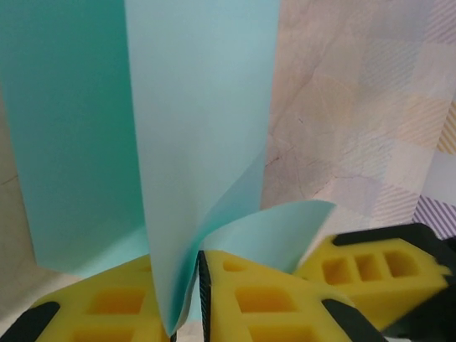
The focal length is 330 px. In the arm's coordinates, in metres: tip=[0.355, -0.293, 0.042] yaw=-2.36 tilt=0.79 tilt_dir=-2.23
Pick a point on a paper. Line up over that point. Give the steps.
Paper: at (199, 91)
Spot straight below the gripper: (189, 266)
Offset right in the picture ≈ 0.021 m
Offset up in the picture ≈ 0.045 m
Picture right, in the arm's axes = (cos(yaw), sin(yaw)) = (cos(-2.36), sin(-2.36)) = (-0.710, -0.704)
Picture up, in the arm's axes = (-sin(yaw), cos(yaw)) = (0.704, -0.710)
Move = offset right × picture right + offset up × picture up = 0.021 × (-0.710, -0.704) + 0.045 × (0.704, -0.710) = (0.017, -0.047) m
New position = tip + move = (0.355, -0.293) + (0.017, -0.047) = (0.372, -0.340) m
Length of the move = √(0.017² + (-0.047)²) = 0.050 m
Lined up before moving (within 0.02 m)? 0.050 ≥ 0.02, so no
